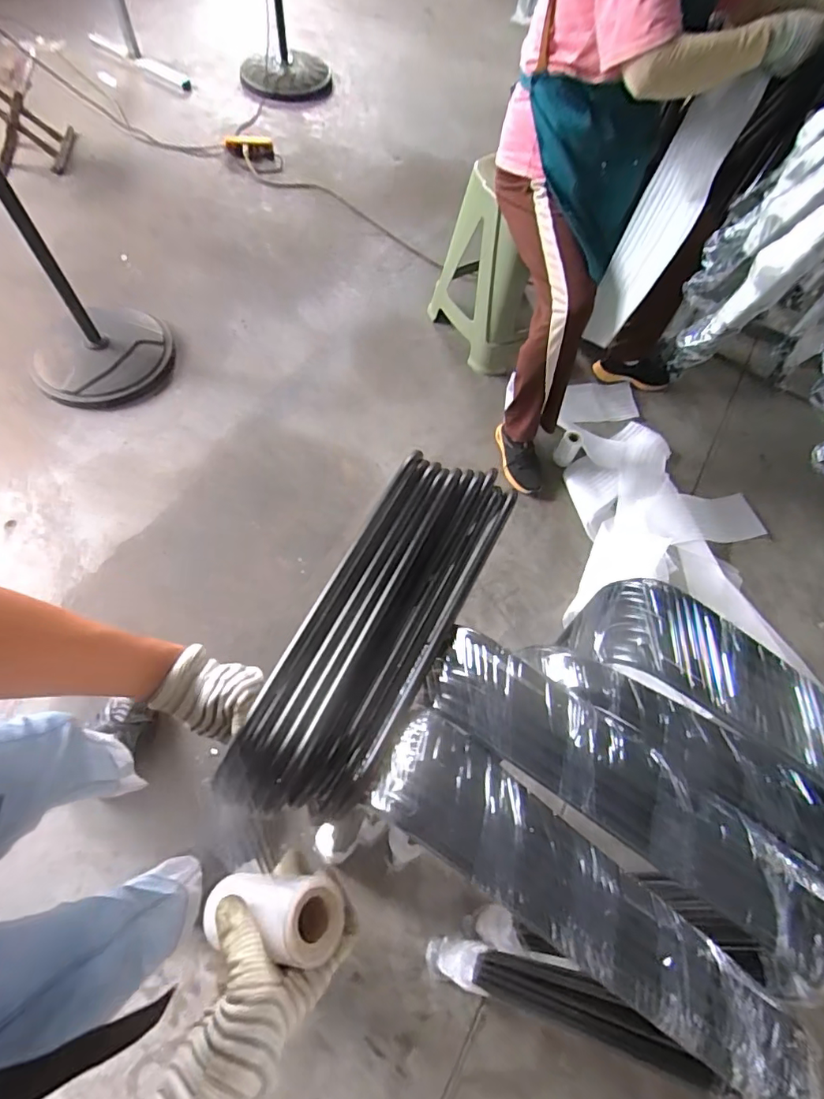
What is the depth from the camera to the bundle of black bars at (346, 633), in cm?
41.4
